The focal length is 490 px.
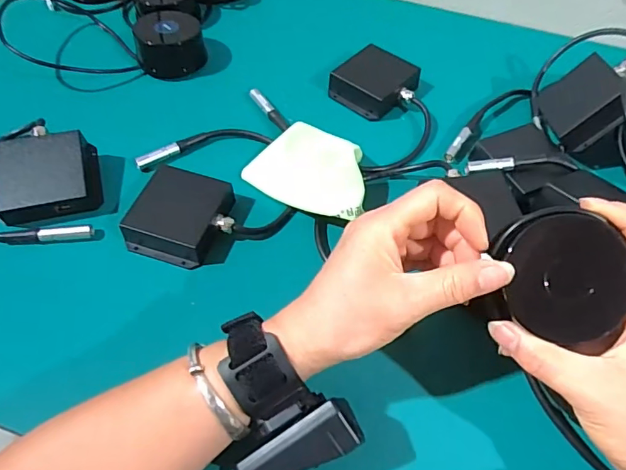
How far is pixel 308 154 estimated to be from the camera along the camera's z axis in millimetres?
430

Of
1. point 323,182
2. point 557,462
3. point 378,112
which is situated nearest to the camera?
point 557,462

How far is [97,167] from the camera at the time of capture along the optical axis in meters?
0.422

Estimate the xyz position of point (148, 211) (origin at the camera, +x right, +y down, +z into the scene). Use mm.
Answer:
(-129, -19, 386)

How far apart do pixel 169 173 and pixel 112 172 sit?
0.067 metres

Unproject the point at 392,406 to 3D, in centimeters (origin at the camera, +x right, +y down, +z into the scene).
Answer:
(5.4, 11.6, 33.1)

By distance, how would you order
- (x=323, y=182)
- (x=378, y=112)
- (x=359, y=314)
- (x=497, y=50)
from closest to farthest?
(x=359, y=314) → (x=323, y=182) → (x=378, y=112) → (x=497, y=50)

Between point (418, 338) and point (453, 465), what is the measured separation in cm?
8.5

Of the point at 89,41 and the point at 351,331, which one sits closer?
the point at 351,331

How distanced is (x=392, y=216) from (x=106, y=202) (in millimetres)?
272

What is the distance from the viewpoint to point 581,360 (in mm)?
256

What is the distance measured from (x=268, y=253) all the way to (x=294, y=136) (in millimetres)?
110

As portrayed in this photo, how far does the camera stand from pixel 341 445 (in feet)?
0.901

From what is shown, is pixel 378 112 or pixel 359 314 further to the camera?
pixel 378 112

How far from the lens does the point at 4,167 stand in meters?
0.391

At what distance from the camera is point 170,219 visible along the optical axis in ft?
1.257

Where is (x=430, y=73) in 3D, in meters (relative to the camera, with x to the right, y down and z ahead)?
(0.129, -0.178, 0.544)

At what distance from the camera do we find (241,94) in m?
0.507

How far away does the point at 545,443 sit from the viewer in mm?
320

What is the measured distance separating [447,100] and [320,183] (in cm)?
19.8

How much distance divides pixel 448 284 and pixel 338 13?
441 millimetres

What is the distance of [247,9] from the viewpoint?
59.0 cm

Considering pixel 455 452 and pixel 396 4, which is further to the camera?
pixel 396 4
